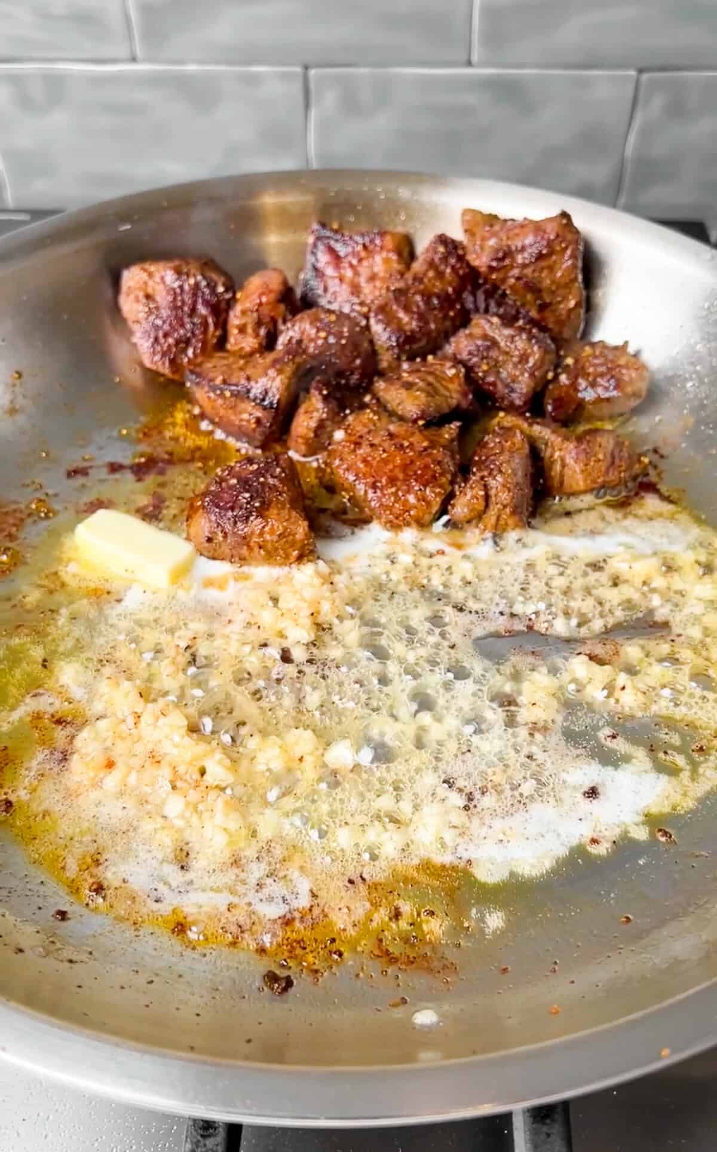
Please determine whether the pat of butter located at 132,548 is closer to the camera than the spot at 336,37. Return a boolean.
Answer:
true
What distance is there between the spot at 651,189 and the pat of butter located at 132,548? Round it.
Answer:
25 centimetres
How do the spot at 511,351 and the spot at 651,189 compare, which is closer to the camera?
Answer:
the spot at 511,351
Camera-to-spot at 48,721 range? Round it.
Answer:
36 centimetres
